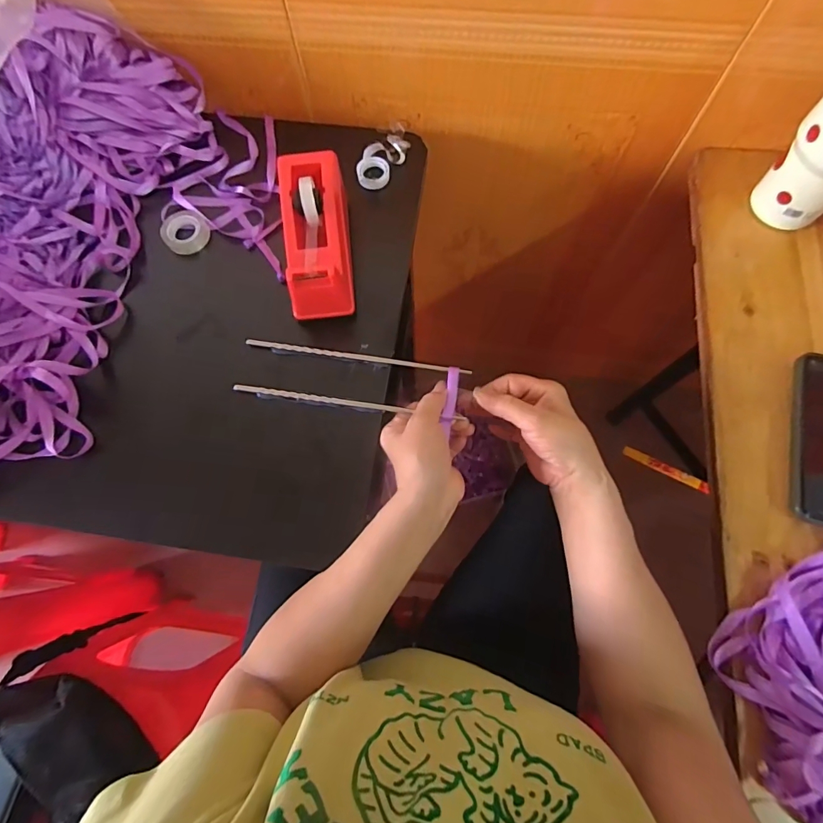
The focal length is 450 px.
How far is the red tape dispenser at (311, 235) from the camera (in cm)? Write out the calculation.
Edge pixels: (308, 152), (323, 318)
Actual span ≈ 16.7 cm
Span in pixels = √((323 − 308)² + (318 − 152)²) = 167 px
Depth = focal length × actual span ÷ span in pixels = 450 × 16.7 ÷ 167 = 45.0 cm
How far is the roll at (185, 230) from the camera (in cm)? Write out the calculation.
Edge pixels: (159, 232), (211, 232)
Actual span ≈ 5.7 cm
Span in pixels = 211 − 159 = 52 px
Depth = focal length × actual span ÷ span in pixels = 450 × 5.7 ÷ 52 = 49.3 cm
